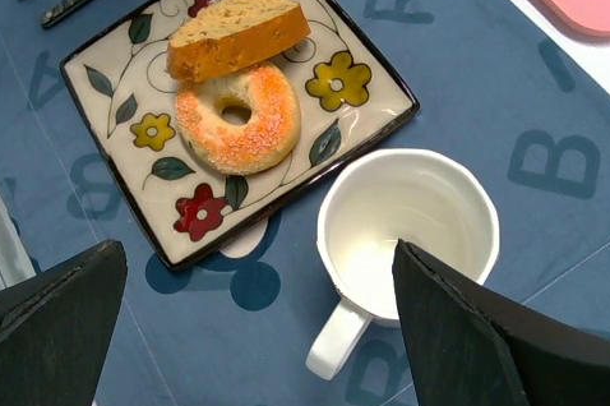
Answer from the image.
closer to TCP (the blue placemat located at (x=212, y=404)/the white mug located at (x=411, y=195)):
white mug
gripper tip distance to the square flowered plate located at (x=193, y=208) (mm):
216
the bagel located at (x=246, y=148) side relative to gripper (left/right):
left
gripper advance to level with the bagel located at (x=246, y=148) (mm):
156
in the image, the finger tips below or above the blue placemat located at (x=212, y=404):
above
